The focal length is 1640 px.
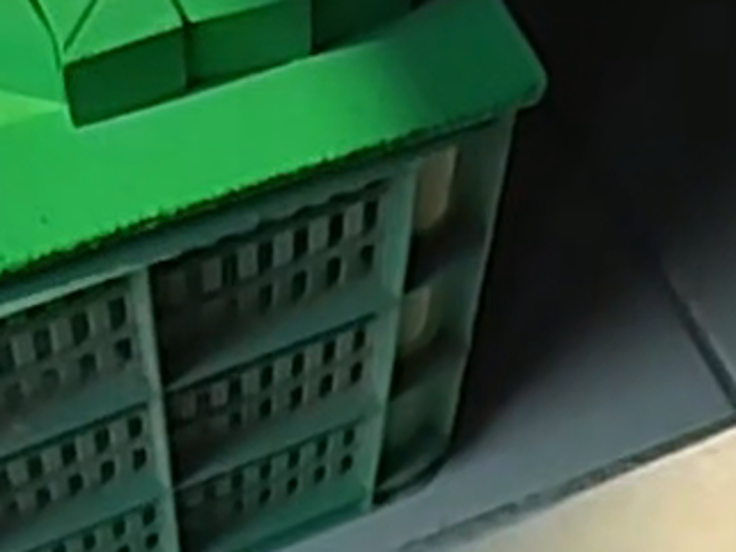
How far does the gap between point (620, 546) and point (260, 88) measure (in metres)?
0.364

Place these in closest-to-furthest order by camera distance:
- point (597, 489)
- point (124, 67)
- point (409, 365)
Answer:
point (124, 67)
point (409, 365)
point (597, 489)

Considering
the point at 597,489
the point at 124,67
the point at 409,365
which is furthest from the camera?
the point at 597,489

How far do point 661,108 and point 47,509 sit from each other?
41.8 centimetres

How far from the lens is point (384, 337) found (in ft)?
2.156

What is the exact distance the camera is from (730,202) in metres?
0.891

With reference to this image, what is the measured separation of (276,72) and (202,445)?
0.201 metres

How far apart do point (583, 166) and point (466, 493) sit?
0.196m

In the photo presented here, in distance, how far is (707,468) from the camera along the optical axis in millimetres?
825

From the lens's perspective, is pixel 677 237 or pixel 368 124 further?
pixel 677 237

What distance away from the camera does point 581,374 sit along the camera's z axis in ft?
2.815

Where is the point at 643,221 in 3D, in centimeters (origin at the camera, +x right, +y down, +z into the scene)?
(14.6, -2.9, 88.2)

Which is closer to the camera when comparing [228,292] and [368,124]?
[368,124]

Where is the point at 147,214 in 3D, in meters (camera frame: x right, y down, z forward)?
(-0.068, -0.019, 0.507)

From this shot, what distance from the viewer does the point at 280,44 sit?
1.742 ft

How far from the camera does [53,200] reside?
1.665 feet

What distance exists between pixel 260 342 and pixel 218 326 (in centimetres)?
2.9

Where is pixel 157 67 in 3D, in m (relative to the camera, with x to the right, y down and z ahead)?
(-0.066, -0.066, 0.518)

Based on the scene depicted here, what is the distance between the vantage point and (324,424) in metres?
0.705

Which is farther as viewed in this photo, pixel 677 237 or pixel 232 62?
pixel 677 237

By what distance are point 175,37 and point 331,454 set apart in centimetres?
29.5

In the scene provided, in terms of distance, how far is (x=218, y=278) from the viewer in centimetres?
58.0

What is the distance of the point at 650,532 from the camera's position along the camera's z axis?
804mm
